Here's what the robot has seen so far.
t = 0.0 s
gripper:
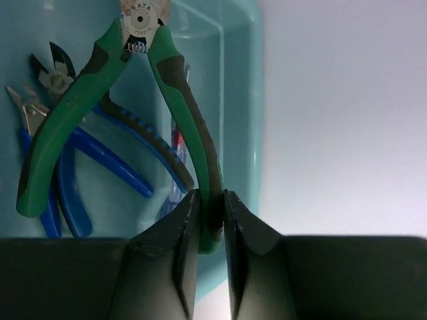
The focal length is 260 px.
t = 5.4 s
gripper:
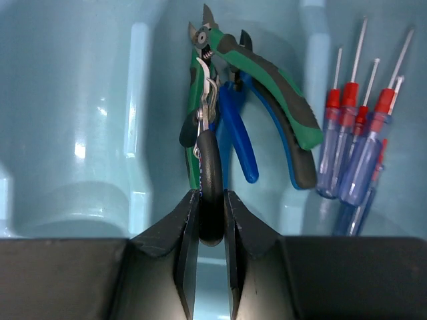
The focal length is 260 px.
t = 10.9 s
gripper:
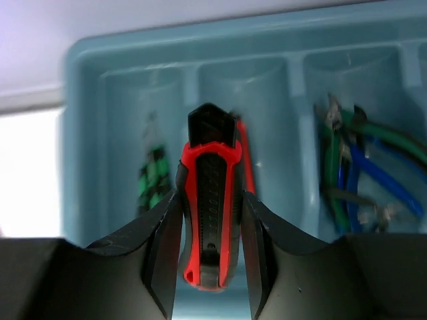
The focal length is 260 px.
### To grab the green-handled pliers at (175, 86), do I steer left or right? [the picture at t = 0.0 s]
left

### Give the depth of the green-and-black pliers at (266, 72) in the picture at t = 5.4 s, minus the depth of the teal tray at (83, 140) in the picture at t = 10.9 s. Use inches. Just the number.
-4.7

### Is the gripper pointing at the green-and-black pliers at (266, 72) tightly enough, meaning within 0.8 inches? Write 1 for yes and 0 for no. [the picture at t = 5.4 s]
0

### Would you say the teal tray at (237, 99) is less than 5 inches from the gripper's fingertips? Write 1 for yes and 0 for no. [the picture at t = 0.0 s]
0

